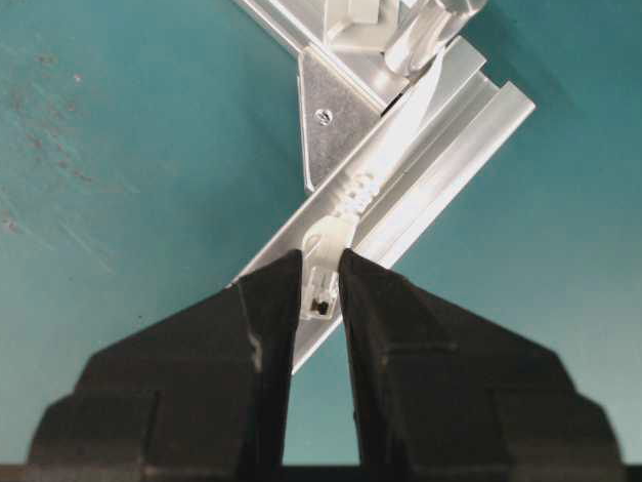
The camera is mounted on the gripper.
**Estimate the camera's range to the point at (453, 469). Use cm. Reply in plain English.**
In camera coordinates, the point at (453, 469) has a depth of 6.8 centimeters.

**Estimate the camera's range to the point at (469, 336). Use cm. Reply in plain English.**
In camera coordinates, the point at (469, 336) has a depth of 9.2 centimeters.

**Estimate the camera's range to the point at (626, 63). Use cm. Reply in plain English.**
In camera coordinates, the point at (626, 63) has a depth of 20.9 centimeters.

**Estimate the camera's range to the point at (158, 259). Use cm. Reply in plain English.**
In camera coordinates, the point at (158, 259) has a depth of 20.3 centimeters.

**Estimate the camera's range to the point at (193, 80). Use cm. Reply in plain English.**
In camera coordinates, the point at (193, 80) has a depth of 20.2 centimeters.

